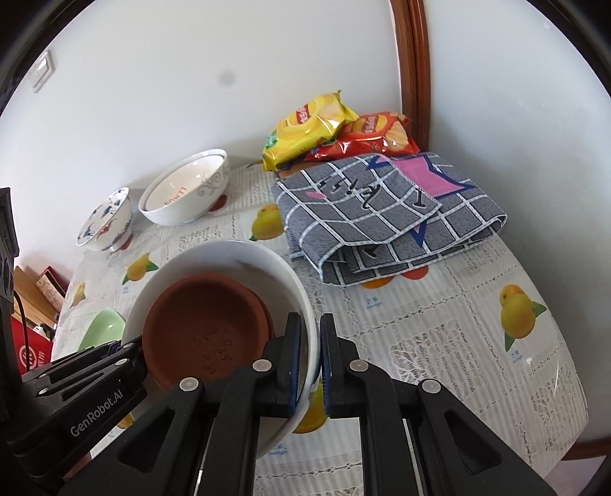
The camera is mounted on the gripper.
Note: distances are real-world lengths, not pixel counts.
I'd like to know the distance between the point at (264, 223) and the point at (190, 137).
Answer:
Roughly 30.3 cm
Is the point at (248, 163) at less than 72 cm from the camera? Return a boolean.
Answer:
True
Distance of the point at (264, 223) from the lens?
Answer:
Roughly 33.2 cm
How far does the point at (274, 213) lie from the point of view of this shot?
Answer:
Roughly 33.5 cm
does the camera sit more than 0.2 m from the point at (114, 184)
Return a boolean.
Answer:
True
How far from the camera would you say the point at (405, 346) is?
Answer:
Roughly 19.5 cm
